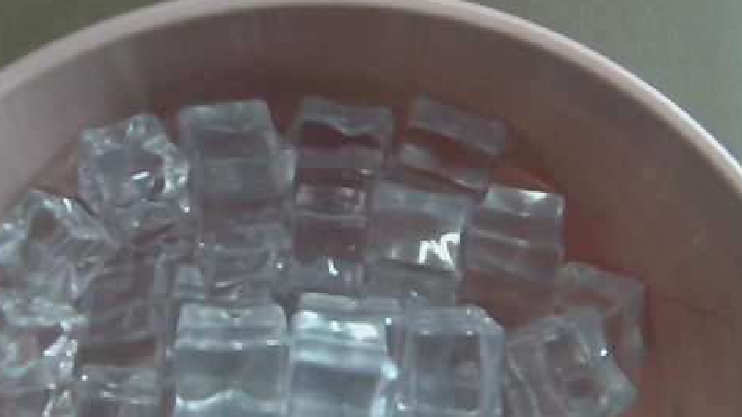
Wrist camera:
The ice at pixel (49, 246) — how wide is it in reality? 0.023 m
